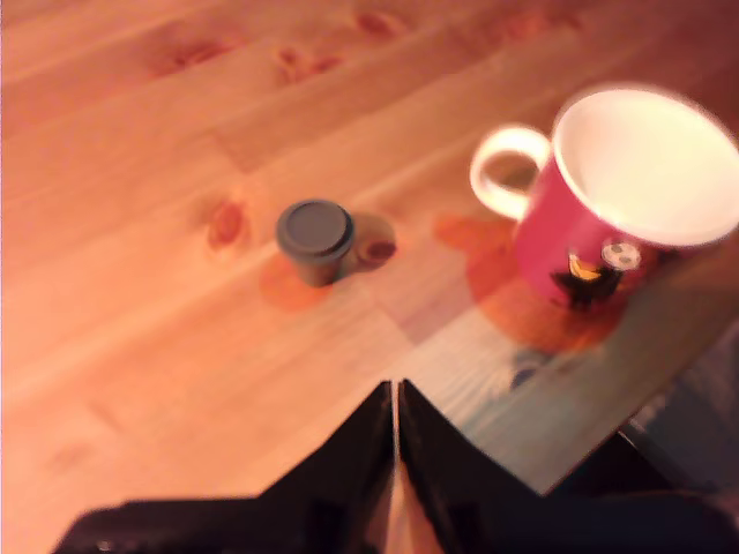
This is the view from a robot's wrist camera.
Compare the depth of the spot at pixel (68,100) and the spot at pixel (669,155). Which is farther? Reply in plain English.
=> I think the spot at pixel (68,100).
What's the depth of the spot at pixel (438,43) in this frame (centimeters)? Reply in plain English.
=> Close to 36.5 cm.
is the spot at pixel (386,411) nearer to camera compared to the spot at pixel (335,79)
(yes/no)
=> yes
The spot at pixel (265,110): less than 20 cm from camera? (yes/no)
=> no
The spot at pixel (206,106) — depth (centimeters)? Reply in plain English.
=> About 32.1 cm from the camera.
